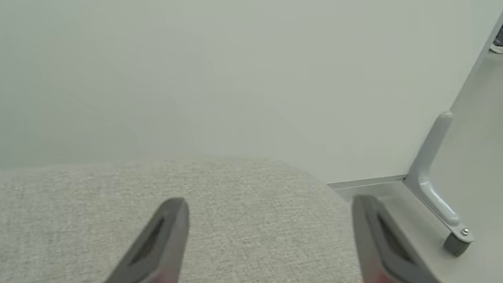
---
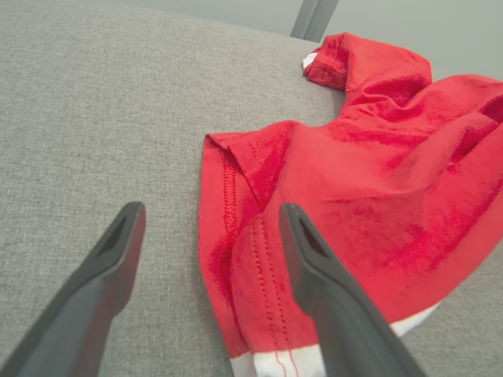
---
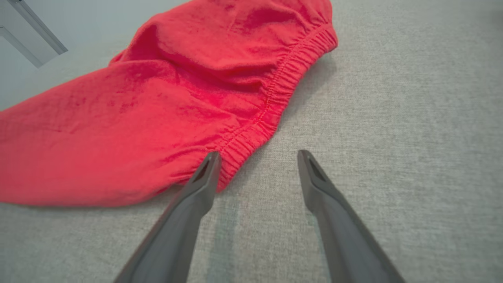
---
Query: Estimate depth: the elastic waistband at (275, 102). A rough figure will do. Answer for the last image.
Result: I'd say 14 centimetres.
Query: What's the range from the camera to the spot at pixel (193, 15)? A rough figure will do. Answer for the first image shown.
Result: 54 centimetres.
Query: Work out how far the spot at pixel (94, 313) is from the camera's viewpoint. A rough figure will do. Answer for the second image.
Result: It's roughly 7 centimetres from the lens.
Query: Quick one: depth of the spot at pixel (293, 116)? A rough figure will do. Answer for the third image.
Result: Close to 14 centimetres.
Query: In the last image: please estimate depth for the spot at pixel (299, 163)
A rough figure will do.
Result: Somewhere near 10 centimetres.
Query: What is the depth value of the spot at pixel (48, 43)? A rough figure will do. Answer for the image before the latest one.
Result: Maybe 23 centimetres.
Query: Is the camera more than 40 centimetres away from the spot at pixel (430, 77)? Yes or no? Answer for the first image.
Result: yes
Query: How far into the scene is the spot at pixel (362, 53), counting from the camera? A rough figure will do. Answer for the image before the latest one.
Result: The spot at pixel (362, 53) sits about 29 centimetres away.
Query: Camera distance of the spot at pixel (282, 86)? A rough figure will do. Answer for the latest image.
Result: Maybe 13 centimetres.
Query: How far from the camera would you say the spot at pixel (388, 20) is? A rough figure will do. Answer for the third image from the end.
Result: It's roughly 67 centimetres from the lens.
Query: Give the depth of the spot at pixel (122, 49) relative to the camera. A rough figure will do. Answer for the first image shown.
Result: 53 centimetres.
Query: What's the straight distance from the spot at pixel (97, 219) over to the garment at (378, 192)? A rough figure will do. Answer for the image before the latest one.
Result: ~14 centimetres
